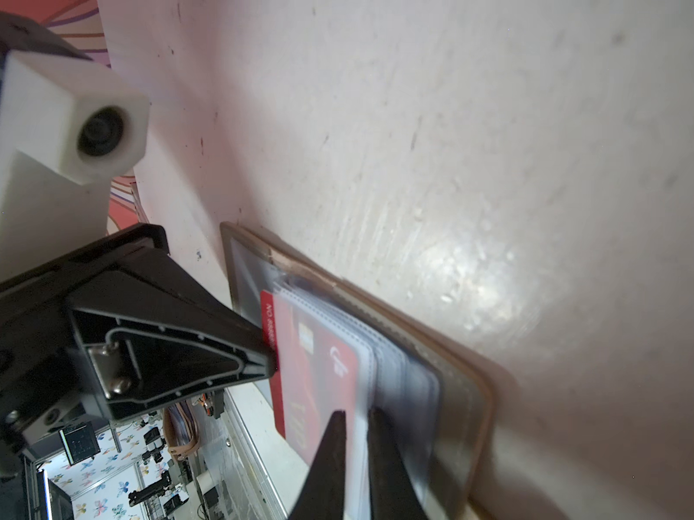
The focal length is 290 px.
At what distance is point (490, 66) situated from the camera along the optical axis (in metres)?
0.05

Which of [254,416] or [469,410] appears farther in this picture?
[254,416]

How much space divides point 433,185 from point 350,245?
35 millimetres

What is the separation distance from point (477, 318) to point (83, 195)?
0.16 metres

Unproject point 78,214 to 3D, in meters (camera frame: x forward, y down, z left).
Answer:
(0.130, -0.019, 0.115)

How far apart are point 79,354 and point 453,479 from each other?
0.15 meters

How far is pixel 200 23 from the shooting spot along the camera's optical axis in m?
0.14

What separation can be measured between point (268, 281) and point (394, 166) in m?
0.09

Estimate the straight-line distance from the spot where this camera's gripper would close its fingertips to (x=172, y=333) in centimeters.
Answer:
8.5

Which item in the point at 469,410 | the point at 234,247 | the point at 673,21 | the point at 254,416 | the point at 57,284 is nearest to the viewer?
the point at 673,21

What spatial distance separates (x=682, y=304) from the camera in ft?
0.13

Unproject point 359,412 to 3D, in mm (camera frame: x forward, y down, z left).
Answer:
(96, 47, -4)

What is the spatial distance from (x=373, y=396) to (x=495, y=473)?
3.6cm

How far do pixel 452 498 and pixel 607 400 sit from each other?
0.162 feet

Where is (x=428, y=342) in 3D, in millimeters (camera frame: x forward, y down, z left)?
(75, 20, -21)

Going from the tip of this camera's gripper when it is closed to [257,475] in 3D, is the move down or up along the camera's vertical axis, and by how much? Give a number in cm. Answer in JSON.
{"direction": "down", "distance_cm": 15.1}

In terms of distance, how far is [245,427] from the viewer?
290 mm

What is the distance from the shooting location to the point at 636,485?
0.162 feet

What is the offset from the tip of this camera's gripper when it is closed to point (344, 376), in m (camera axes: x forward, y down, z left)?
(0.004, -0.014, 0.003)

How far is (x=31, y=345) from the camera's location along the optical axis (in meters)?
0.11

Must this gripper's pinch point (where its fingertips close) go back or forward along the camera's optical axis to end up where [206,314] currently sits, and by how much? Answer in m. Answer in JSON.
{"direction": "forward", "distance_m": 0.037}

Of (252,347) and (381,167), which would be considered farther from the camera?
(252,347)

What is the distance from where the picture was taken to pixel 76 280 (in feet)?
0.39

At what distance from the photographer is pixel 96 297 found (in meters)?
0.12

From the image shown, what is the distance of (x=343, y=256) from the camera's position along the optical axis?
0.10m

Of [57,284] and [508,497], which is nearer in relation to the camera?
[508,497]

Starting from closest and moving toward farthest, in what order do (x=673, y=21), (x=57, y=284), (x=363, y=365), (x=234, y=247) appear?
1. (x=673, y=21)
2. (x=363, y=365)
3. (x=57, y=284)
4. (x=234, y=247)
